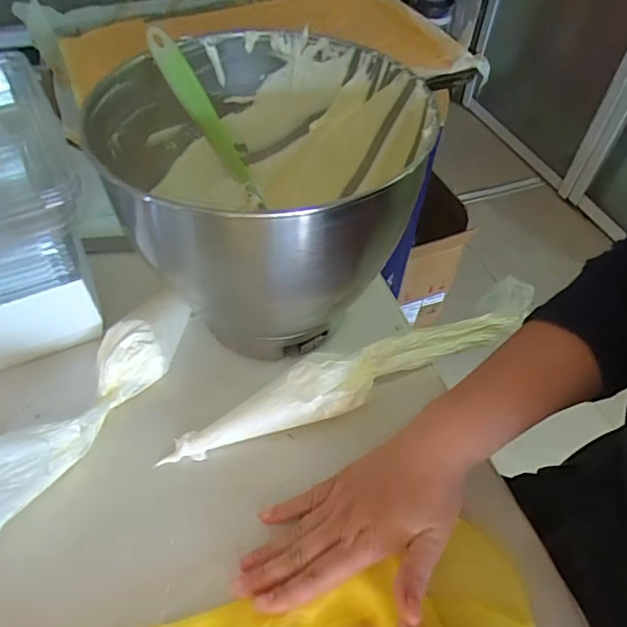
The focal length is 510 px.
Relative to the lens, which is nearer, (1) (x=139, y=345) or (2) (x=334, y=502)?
(2) (x=334, y=502)

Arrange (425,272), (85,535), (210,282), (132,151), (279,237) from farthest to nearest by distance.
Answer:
(425,272)
(132,151)
(85,535)
(210,282)
(279,237)

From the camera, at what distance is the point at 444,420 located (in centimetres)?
35.7

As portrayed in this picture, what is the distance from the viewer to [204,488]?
1.351 ft

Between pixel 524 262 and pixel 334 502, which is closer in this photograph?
pixel 334 502

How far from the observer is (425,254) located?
129.8cm

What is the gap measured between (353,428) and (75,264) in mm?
266

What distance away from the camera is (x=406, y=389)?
46.8cm

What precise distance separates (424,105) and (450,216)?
2.854ft

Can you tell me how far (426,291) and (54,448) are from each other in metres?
1.18

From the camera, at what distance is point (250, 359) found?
1.566 feet

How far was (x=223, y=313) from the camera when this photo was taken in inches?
15.16

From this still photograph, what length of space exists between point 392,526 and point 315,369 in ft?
0.44

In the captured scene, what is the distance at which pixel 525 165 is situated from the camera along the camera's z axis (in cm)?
227.0

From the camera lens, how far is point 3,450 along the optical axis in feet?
1.13

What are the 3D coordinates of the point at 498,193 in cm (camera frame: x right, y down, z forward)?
(80.0, -52.0, 219.3)

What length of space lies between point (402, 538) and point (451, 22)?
273.7 centimetres

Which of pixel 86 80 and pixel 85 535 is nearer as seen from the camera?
pixel 85 535

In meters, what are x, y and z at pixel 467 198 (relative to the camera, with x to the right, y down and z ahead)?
(0.660, -0.492, 2.172)

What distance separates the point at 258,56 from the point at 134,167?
148 millimetres

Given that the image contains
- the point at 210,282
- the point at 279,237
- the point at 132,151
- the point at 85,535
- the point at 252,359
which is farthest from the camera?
the point at 252,359

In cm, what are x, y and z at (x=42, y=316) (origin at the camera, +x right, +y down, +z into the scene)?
(-22.7, 0.2, 42.6)

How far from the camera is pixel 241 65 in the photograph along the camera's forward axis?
1.498 ft
